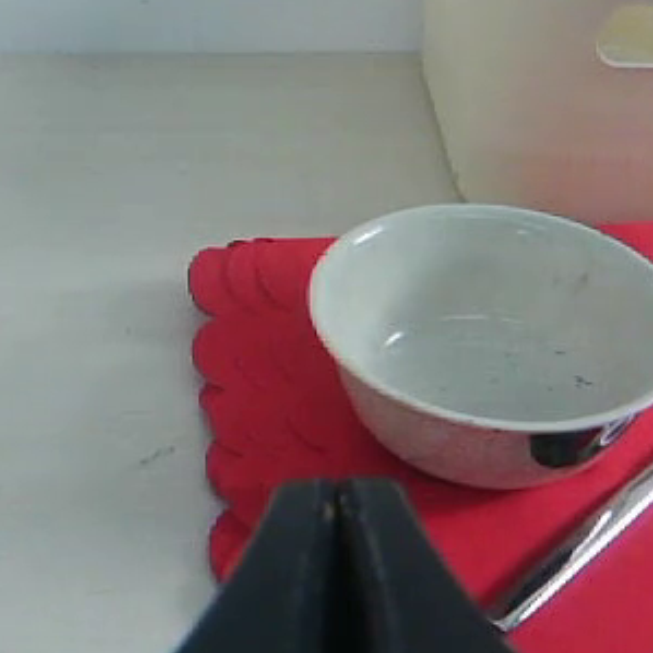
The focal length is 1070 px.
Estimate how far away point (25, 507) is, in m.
0.344
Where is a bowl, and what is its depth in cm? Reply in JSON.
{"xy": [501, 337], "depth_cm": 40.4}
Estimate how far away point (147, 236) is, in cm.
47.8
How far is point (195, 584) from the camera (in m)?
0.321
